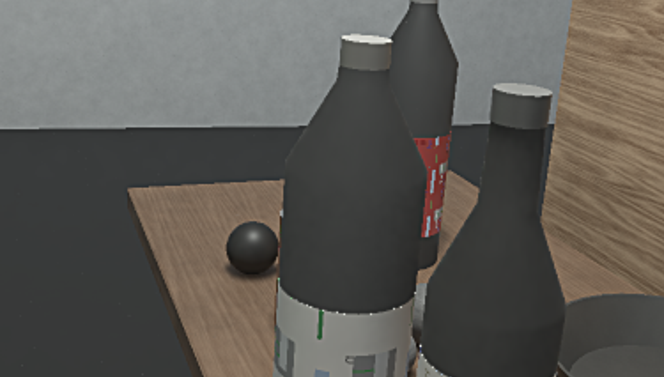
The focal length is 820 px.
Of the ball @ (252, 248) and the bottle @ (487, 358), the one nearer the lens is the bottle.
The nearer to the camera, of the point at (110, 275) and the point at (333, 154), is the point at (333, 154).
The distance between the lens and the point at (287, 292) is 20 inches.
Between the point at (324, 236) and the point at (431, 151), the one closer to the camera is the point at (324, 236).
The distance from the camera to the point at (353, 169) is 18 inches.
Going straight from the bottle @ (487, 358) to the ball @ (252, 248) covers 18 inches.
